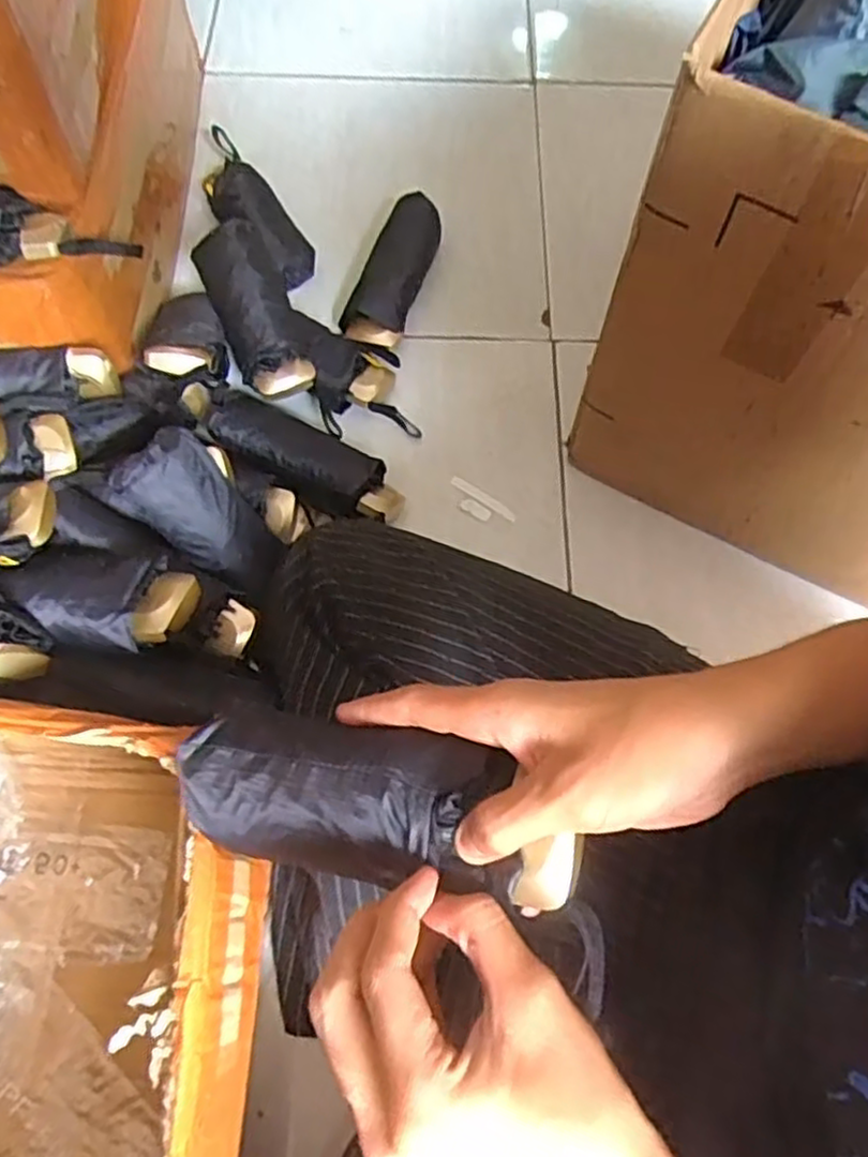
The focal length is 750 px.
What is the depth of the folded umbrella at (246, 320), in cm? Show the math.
Endpoints: (218, 225), (291, 395)
Physical size: about 16.2 cm
Size in the image = sqrt((291 - 218)^2 + (395 - 225)^2) = 185 px
Depth = focal length * physical size / size in the image = 750 * 16.2 / 185 = 65.7 cm
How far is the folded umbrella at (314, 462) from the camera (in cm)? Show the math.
Endpoints: (207, 411), (396, 507)
Physical size: about 17.9 cm
Size in the image = sqrt((396 - 207)^2 + (507 - 411)^2) = 212 px
Depth = focal length * physical size / size in the image = 750 * 17.9 / 212 = 63.3 cm
